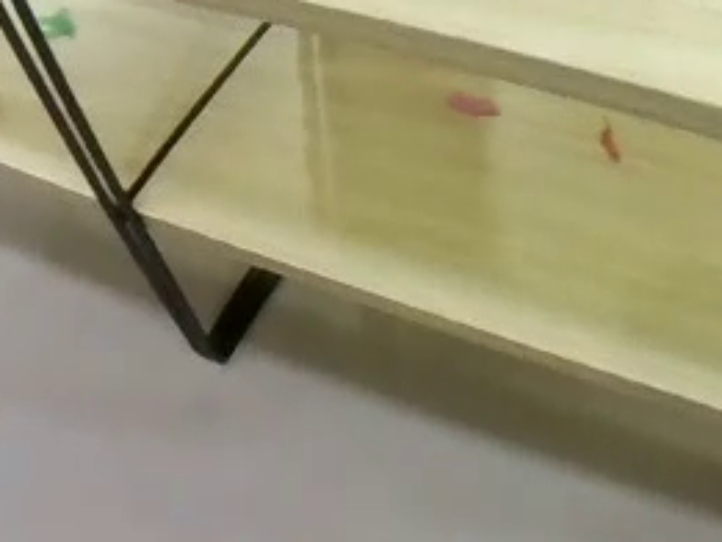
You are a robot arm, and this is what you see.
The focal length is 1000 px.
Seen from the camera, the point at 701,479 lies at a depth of 22.1 inches.
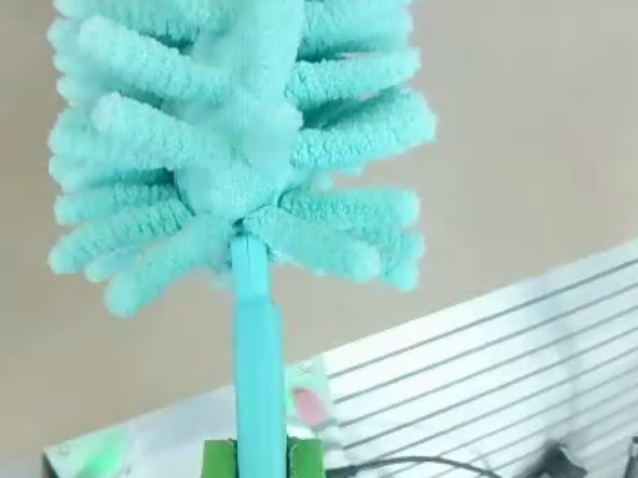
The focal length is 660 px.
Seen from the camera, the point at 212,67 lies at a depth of 4.8 inches.
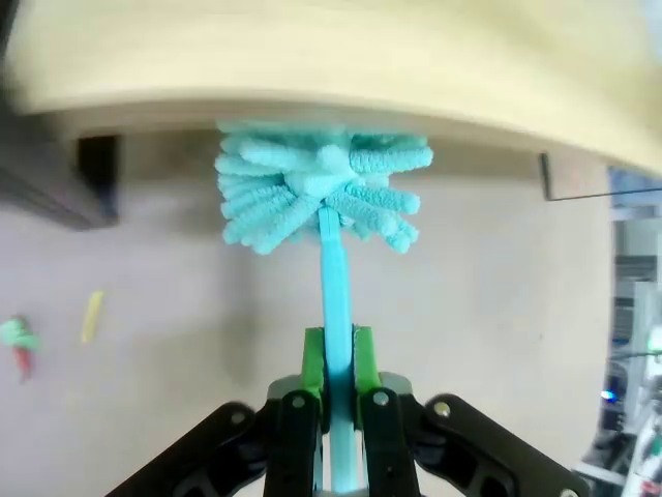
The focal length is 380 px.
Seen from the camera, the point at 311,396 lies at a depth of 4.1 inches.
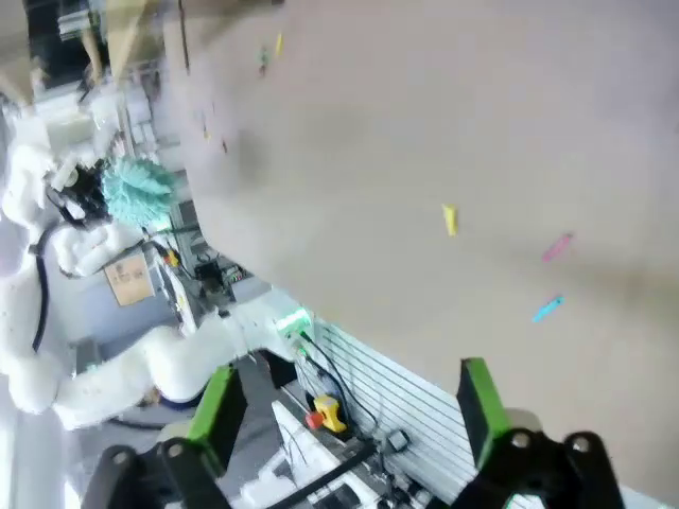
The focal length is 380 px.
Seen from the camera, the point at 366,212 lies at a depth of 15.2 inches.
